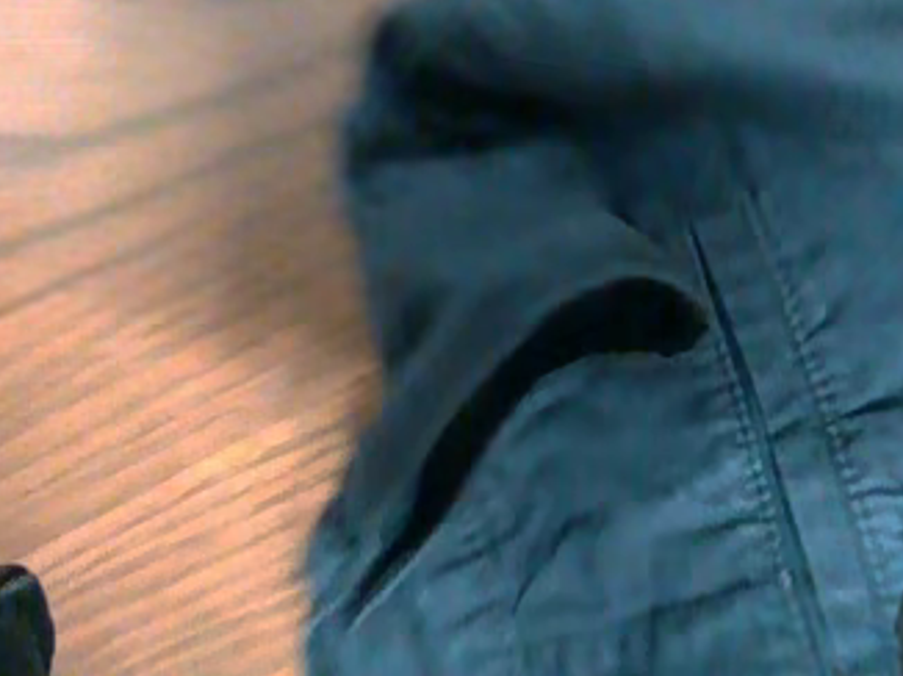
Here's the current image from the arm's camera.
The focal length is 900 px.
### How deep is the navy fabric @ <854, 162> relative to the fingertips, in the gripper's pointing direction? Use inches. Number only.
4.0

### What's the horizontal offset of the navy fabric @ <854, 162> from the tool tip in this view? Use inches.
3.0 right

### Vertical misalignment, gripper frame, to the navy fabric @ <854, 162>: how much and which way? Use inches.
0.7 up

